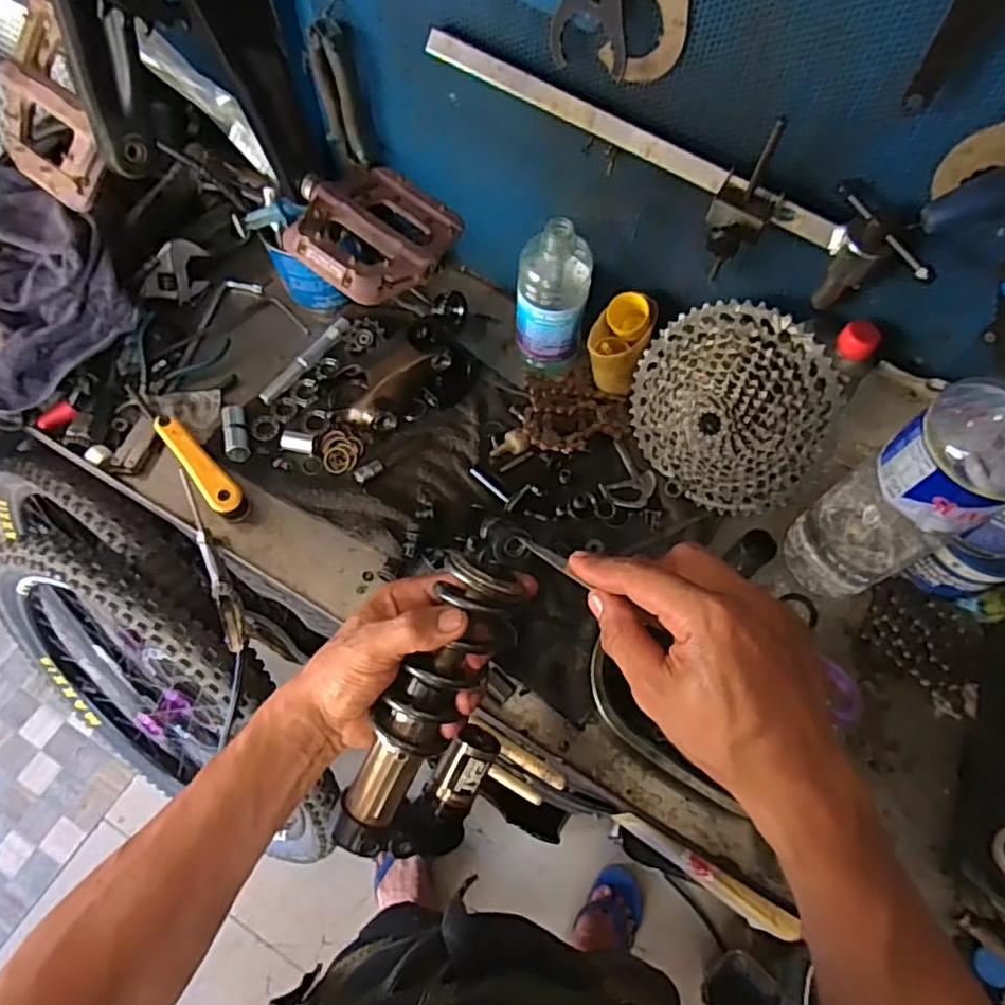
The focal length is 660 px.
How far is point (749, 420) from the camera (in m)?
0.594
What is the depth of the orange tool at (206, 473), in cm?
66.1
